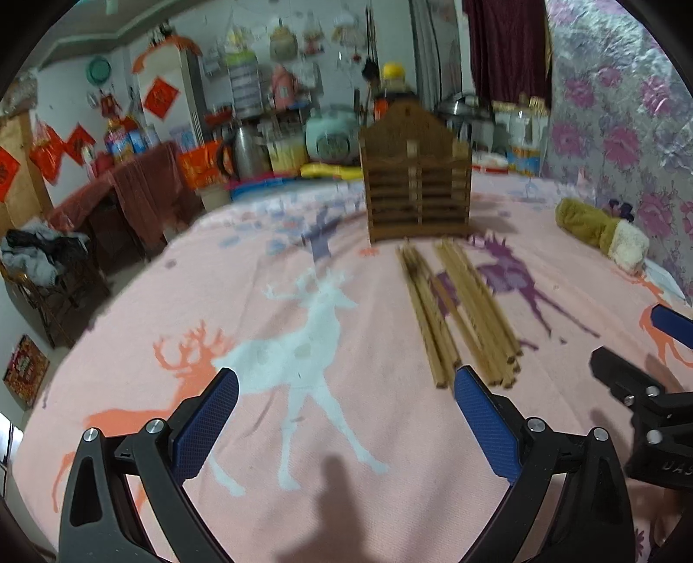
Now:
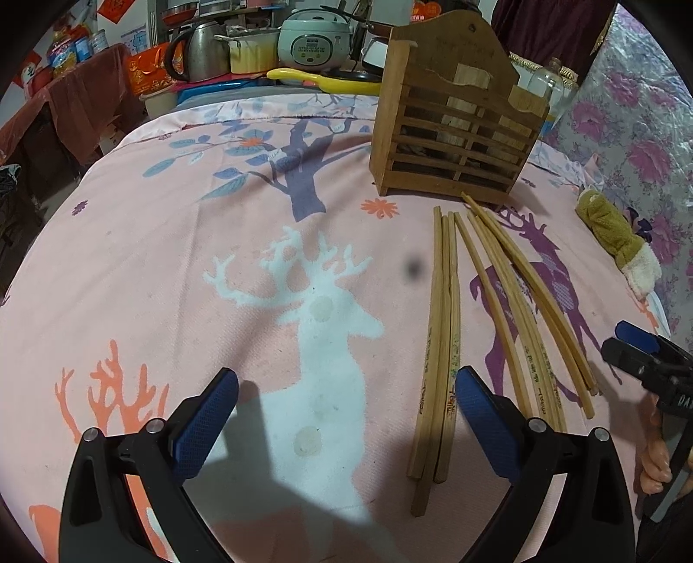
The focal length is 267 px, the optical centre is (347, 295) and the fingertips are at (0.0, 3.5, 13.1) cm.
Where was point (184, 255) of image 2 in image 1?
[248, 283]
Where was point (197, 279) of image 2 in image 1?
[257, 293]
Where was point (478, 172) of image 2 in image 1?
[439, 214]
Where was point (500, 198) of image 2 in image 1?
[464, 229]
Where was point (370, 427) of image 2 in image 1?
[340, 348]
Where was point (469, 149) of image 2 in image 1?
[421, 199]
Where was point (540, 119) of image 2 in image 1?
[466, 161]
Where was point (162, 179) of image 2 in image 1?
[232, 248]
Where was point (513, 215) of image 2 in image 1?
[478, 239]
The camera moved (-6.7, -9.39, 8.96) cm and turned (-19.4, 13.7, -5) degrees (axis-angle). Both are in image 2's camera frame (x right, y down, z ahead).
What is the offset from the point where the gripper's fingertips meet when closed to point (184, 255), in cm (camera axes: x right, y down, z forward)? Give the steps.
Same point in image 1: (248, 283)
Lens distortion: noticeable, but triangulation still works here
Corrected for the turn = (248, 283) rotated by (19.4, -13.7, 5) degrees = (159, 164)
Disparity in y = 164 − 255 = -91 px
Pixels from centre = 164 − 295 = -131 px
Depth = (focal length × move down − pixels from centre × move ahead) / disparity = (267 × (-9.39) − (-131) × 8.96) / (-91) = (-2507.13 − (-1173.76)) / (-91) = -1333.37 / (-91) = 14.7 cm
Right of the camera ≈ -10.5 cm
Down from the camera ≈ -2.5 cm
Offset = (right, down, depth) − fingertips = (-10.5, -2.5, 14.7) − (0.0, 3.5, 13.1) = (-10.5, -6.0, 1.6) cm
Would the fingertips close on that exact spot? no
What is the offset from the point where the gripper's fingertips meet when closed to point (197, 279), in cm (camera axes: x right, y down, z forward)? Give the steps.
Same point in image 1: (257, 293)
Lens distortion: noticeable, but triangulation still works here
Corrected for the turn = (257, 293) rotated by (19.4, -13.7, 5) degrees = (172, 179)
Disparity in y = 179 − 279 = -100 px
Pixels from centre = 179 − 295 = -116 px
Depth = (focal length × move down − pixels from centre × move ahead) / disparity = (267 × (-9.39) − (-116) × 8.96) / (-100) = (-2507.13 − (-1039.36)) / (-100) = -1467.77 / (-100) = 14.7 cm
Right of the camera ≈ -9.3 cm
Down from the camera ≈ -1.0 cm
Offset = (right, down, depth) − fingertips = (-9.3, -1.0, 14.7) − (0.0, 3.5, 13.1) = (-9.3, -4.5, 1.6) cm
Would the fingertips close on that exact spot? no
